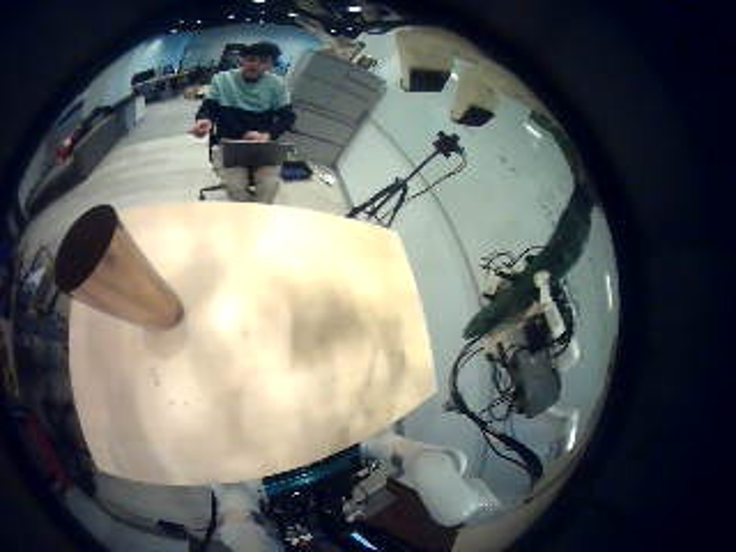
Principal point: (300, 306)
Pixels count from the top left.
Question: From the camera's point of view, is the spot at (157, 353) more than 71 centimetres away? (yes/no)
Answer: no

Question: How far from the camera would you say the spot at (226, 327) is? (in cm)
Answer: The spot at (226, 327) sits about 37.3 centimetres away.

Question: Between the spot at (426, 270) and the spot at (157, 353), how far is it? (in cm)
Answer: Straight line: 144.8 centimetres.

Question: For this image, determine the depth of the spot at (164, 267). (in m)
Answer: I'd say 0.345 metres.

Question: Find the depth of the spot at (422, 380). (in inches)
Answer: 22.4 inches, roughly.

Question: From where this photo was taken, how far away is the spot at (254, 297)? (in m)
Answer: The camera is 0.416 metres from the spot at (254, 297).

